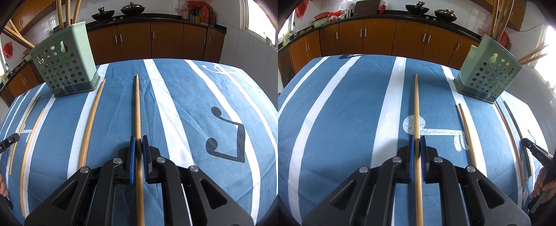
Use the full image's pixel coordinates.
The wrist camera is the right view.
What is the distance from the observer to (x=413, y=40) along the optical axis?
103.9 centimetres

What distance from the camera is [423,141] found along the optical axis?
0.344 feet

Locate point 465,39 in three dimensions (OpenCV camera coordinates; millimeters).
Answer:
(609, -925, 985)

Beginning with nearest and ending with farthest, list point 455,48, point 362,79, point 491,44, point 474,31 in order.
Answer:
point 491,44
point 362,79
point 455,48
point 474,31

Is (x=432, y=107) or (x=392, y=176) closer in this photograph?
(x=392, y=176)

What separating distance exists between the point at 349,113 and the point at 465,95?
0.233 meters

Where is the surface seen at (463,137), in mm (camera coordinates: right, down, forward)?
(72, 36, 152)

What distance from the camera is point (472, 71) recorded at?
0.181 m

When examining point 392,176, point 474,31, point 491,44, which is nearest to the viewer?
point 392,176

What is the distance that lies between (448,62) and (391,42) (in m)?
0.766

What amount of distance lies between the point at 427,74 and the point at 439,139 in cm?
16.2

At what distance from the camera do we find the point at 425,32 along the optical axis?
3.132 ft

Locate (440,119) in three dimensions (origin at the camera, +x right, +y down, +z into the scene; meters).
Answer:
(0.037, 0.010, 0.162)

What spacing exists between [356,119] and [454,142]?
0.462 ft

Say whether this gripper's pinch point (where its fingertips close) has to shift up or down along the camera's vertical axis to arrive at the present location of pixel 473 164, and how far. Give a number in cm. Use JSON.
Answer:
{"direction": "down", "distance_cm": 3.8}

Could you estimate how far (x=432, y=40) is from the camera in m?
1.041

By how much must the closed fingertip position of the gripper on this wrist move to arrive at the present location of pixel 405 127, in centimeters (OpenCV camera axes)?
(-1.5, -1.6, 1.0)

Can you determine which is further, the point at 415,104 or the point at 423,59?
the point at 423,59

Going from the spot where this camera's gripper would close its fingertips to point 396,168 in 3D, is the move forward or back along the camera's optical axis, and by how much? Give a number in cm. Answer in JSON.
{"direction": "back", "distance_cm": 6.2}

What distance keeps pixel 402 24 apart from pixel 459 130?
4.089 ft

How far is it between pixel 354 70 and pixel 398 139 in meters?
0.187

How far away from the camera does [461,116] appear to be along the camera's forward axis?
177mm

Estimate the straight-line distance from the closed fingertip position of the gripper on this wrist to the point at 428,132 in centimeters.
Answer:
2.2

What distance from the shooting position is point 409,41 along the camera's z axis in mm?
1040

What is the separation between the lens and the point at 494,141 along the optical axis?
0.160m

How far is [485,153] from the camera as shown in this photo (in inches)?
5.50
